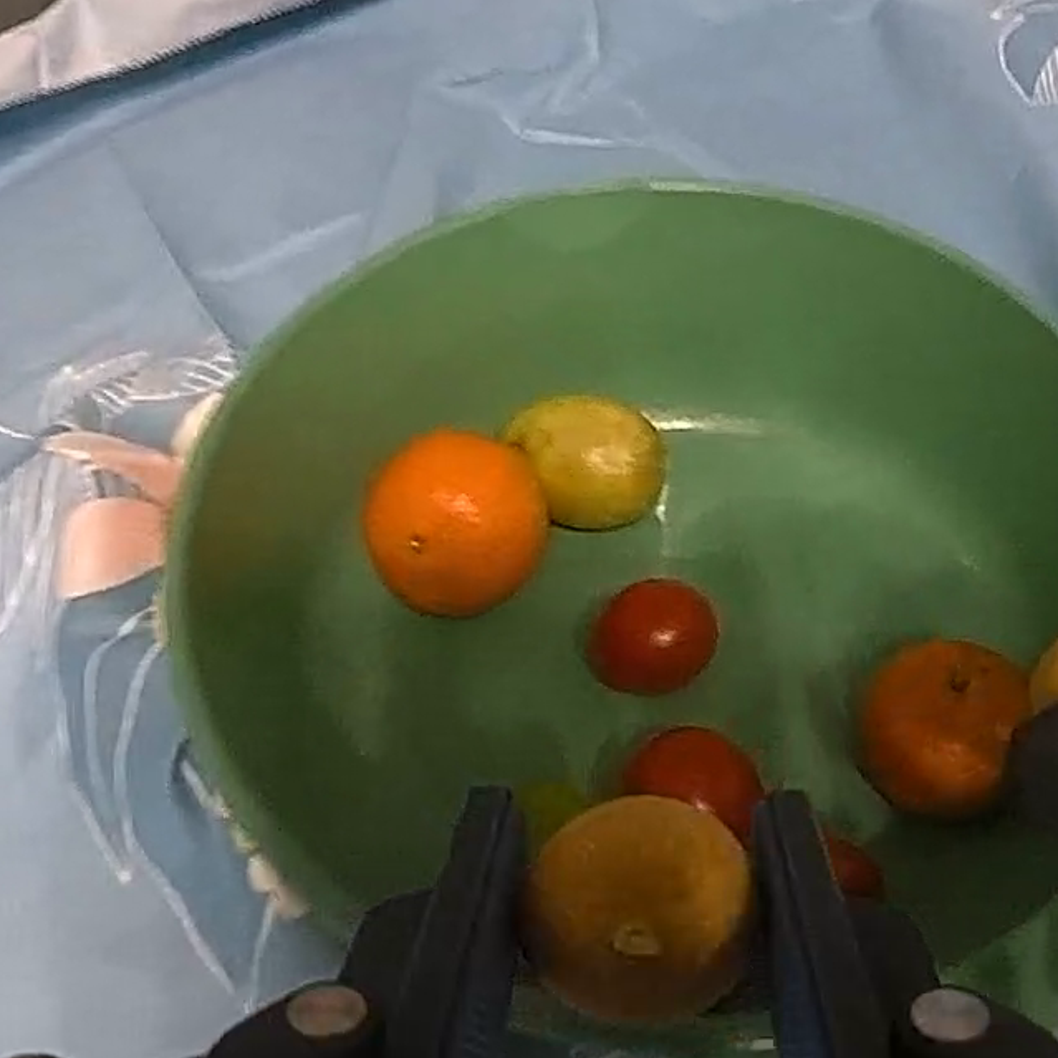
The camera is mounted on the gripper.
Q1. If an opening were sized for the yellowish fruit located at (643, 884) but the big orange located at (459, 504) needed to pass through, would it be too narrow or too wide?
A1. too narrow

Q2. A curtain is lowered over the photo from its top edge. Which of the yellowish fruit located at (643, 884) or the big orange located at (459, 504) gets covered first?
A2. the big orange

Q3. If a robot that mixes up left and right were told to grab the one on the left in this view, which of the big orange located at (459, 504) or the yellowish fruit located at (643, 884) would it grab?
A3. the yellowish fruit

Q4. Imagine a barrier running down the left edge of the frame. Which would be nearer to it sideways, the big orange located at (459, 504) or the yellowish fruit located at (643, 884)?
A4. the big orange

Q5. Adding atmospheric haze in post, where far objects fade toward gray, which of the yellowish fruit located at (643, 884) or the big orange located at (459, 504) would fade more toward gray?
A5. the big orange

Q6. If someone wrote a minus sign in front of their answer for the length of the yellowish fruit located at (643, 884) minus the length of the big orange located at (459, 504), did they err?
A6. no

